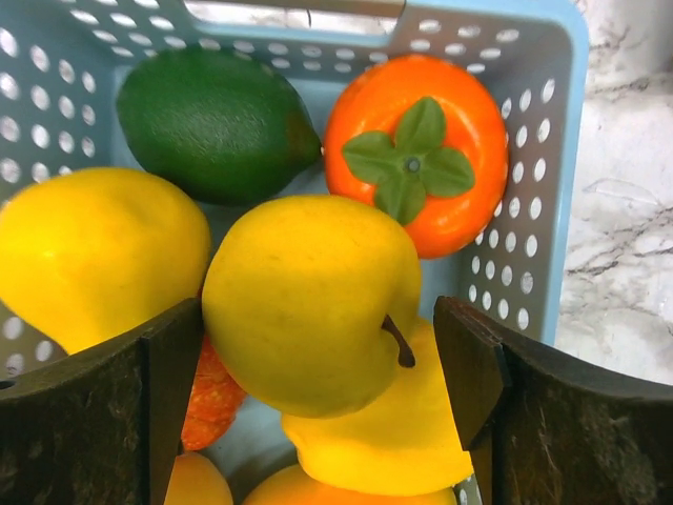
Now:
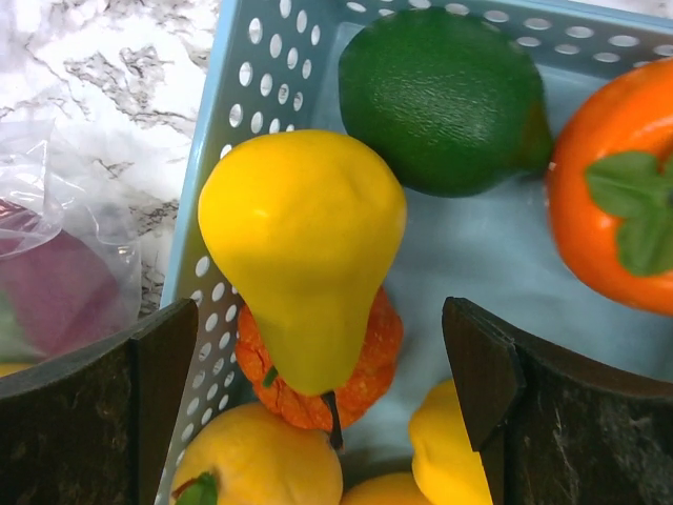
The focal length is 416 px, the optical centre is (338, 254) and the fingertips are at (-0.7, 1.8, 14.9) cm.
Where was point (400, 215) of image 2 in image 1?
[197, 228]
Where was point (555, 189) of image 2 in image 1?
[328, 172]
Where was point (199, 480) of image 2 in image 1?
out of view
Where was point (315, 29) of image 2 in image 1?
[87, 77]
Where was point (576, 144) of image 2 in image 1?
[332, 135]
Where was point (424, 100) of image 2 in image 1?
[194, 124]
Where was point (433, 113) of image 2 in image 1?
[206, 133]
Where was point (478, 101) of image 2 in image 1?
[241, 117]
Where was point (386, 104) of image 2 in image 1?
[163, 134]
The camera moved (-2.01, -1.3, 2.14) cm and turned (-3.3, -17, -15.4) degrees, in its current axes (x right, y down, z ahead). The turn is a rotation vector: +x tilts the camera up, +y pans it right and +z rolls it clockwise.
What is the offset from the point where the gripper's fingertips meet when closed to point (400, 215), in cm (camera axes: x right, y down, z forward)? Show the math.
Same point in image 1: (197, 228)
Lens distortion: small
Without the rotation = (197, 228) rotated by (3.3, 17, 15.4) degrees = (338, 187)
Disparity in x = 338 - 400 = -62 px
Pixels from centre = 338 - 338 = 0 px
Depth = (focal length * move right - pixels from centre * move ahead) / disparity = (416 * (-2.01) - 0 * 2.14) / (-62) = (-836.16 - 0) / (-62) = -836.16 / (-62) = 13.5 cm
Right of the camera = (x - centre x) * depth / focal length = (400 - 338) * 13.5 / 416 = 2.0 cm
Down from the camera = (y - centre y) * depth / focal length = (215 - 254) * 13.5 / 416 = -1.3 cm
Offset = (right, down, depth) - fingertips = (2.0, -1.3, 13.5) - (-0.7, 1.8, 14.9) = (2.7, -3.1, -1.4) cm
Would the fingertips close on that exact spot? no
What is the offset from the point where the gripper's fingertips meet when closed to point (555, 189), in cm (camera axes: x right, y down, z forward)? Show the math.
Same point in image 1: (328, 172)
Lens distortion: small
Without the rotation = (328, 172) rotated by (3.3, 17, 15.4) degrees = (481, 160)
Disparity in x = 481 - 555 = -74 px
Pixels from centre = 481 - 338 = 143 px
Depth = (focal length * move right - pixels from centre * move ahead) / disparity = (416 * (-2.01) - 143 * 2.14) / (-74) = (-836.16 - 306.02) / (-74) = -1142.18 / (-74) = 15.4 cm
Right of the camera = (x - centre x) * depth / focal length = (555 - 338) * 15.4 / 416 = 8.0 cm
Down from the camera = (y - centre y) * depth / focal length = (189 - 254) * 15.4 / 416 = -2.4 cm
Offset = (right, down, depth) - fingertips = (8.0, -2.4, 15.4) - (-0.7, 1.8, 14.9) = (8.7, -4.2, 0.5) cm
Would the fingertips close on that exact spot? no
